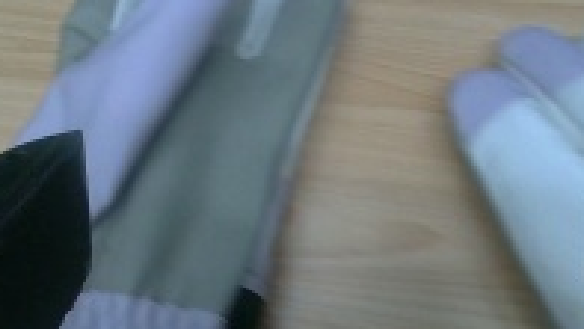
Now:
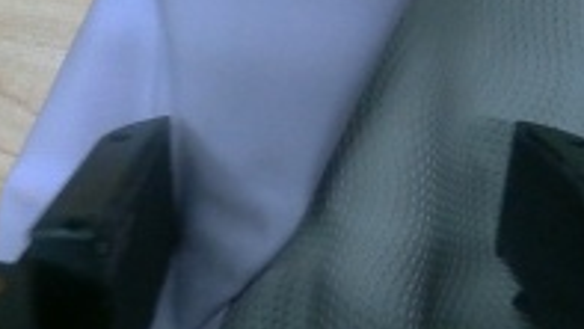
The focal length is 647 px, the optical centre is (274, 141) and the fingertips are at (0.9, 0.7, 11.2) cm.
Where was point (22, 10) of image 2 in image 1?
[4, 125]
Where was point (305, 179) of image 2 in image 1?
[111, 181]
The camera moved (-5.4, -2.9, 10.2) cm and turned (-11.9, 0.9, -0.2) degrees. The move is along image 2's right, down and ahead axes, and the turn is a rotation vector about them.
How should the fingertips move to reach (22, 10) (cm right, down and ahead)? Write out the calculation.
In image 1: (4, 125)
Lens distortion: small
With the camera's turn undone = (4, 125) rotated by (11.9, -0.9, 0.2) degrees = (-15, -14)
Disparity in x = -15 - 22 = -37 px
Pixels from centre = -15 - 274 = -289 px
Depth = (focal length * move right - pixels from centre * move ahead) / disparity = (647 * (-5.4) - (-289) * 10.2) / (-37) = (-3493.8 - (-2947.8)) / (-37) = -546 / (-37) = 14.8 cm
Right of the camera = (x - centre x) * depth / focal length = (22 - 274) * 14.8 / 647 = -5.8 cm
Down from the camera = (y - centre y) * depth / focal length = (10 - 141) * 14.8 / 647 = -3.0 cm
From the fingertips = (right, down, depth) - fingertips = (-5.8, -3.0, 14.8) - (0.9, 0.7, 11.2) = (-6.7, -3.7, 3.6) cm
If I closed now, would that point be between the fingertips? no
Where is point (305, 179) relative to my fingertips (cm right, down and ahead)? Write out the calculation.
In image 1: (111, 181)
Lens distortion: small
With the camera's turn undone = (111, 181) rotated by (11.9, -0.9, 0.2) degrees = (99, 45)
Disparity in x = 99 - 305 = -206 px
Pixels from centre = 99 - 274 = -175 px
Depth = (focal length * move right - pixels from centre * move ahead) / disparity = (647 * (-5.4) - (-175) * 10.2) / (-206) = (-3493.8 - (-1785)) / (-206) = -1708.8 / (-206) = 8.3 cm
Right of the camera = (x - centre x) * depth / focal length = (305 - 274) * 8.3 / 647 = 0.4 cm
Down from the camera = (y - centre y) * depth / focal length = (179 - 141) * 8.3 / 647 = 0.5 cm
From the fingertips = (right, down, depth) - fingertips = (0.4, 0.5, 8.3) - (0.9, 0.7, 11.2) = (-0.5, -0.2, -2.9) cm
If I closed now, would that point be between the fingertips? maybe
